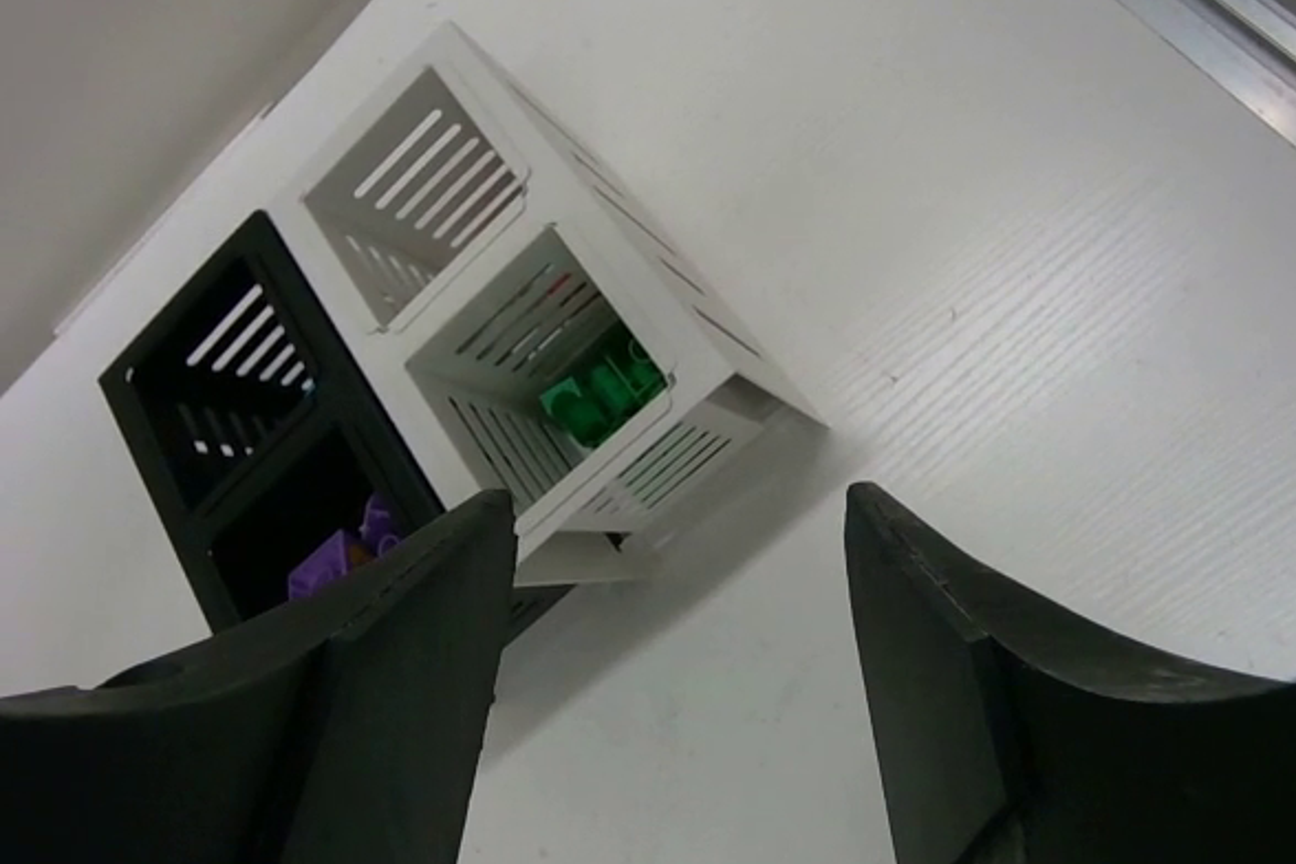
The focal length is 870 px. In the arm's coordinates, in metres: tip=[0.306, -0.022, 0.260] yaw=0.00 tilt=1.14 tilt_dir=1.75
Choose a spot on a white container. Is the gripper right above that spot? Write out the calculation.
White container: pixel (488, 243)
Where the gripper would land: (913, 558)
Error right in the picture ≈ -0.117 m
Error up in the picture ≈ 0.107 m
Picture right, in the arm's axes = (cos(yaw), sin(yaw)) = (cos(0.00), sin(0.00)) = (1.000, 0.000)
Picture up, in the arm's axes = (-sin(yaw), cos(yaw)) = (0.000, 1.000)
Move = error right × picture right + error up × picture up = -0.117 × (1.000, 0.000) + 0.107 × (0.000, 1.000) = (-0.117, 0.107) m
New position = tip + move = (0.306, -0.022) + (-0.117, 0.107) = (0.189, 0.085) m
Length of the move = √((-0.117)² + 0.107²) = 0.159 m
Lined up (within 0.02 m)? 0.159 ≥ 0.02, so no
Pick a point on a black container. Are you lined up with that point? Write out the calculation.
Black container: pixel (256, 413)
Where the gripper would land: (913, 558)
Error right in the picture ≈ -0.289 m
Error up in the picture ≈ 0.072 m
Picture right, in the arm's axes = (cos(yaw), sin(yaw)) = (cos(0.00), sin(0.00)) = (1.000, 0.000)
Picture up, in the arm's axes = (-sin(yaw), cos(yaw)) = (0.000, 1.000)
Move = error right × picture right + error up × picture up = -0.289 × (1.000, 0.000) + 0.072 × (0.000, 1.000) = (-0.289, 0.072) m
New position = tip + move = (0.306, -0.022) + (-0.289, 0.072) = (0.017, 0.050) m
Length of the move = √((-0.289)² + 0.072²) = 0.298 m
Lined up (within 0.02 m)? 0.298 ≥ 0.02, so no
